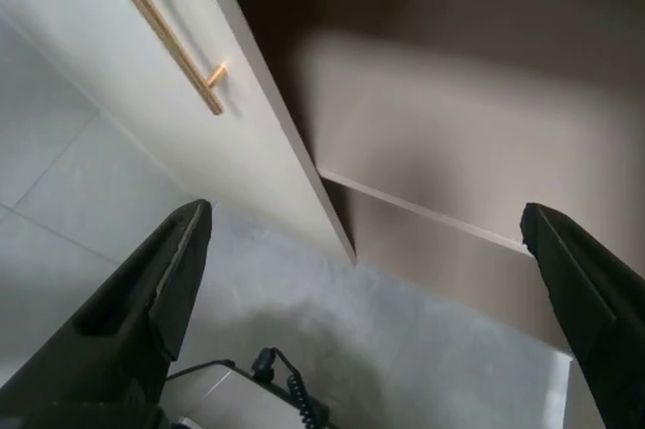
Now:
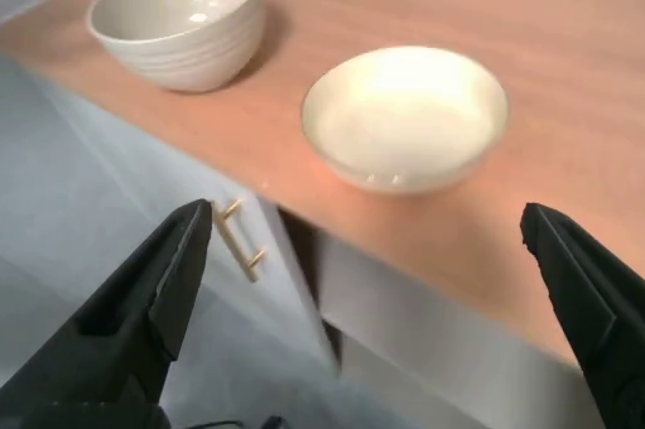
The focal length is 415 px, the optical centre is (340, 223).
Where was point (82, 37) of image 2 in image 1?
out of view
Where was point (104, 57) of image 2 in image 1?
out of view
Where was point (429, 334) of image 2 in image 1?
[452, 172]
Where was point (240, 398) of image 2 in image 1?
[253, 306]
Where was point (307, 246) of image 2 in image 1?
[291, 104]
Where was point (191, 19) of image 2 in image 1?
out of view
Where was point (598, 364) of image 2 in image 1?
on the gripper
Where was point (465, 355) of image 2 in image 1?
[499, 187]
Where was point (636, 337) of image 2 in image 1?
on the gripper
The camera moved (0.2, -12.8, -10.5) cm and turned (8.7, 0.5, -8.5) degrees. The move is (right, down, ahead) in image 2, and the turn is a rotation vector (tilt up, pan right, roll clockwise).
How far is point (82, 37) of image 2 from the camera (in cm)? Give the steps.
Match in image 1: out of view, so can't triangulate
Depth ≈ 45.4 cm
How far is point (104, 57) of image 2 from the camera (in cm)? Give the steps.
Match in image 1: out of view, so can't triangulate
Depth ≈ 42.1 cm
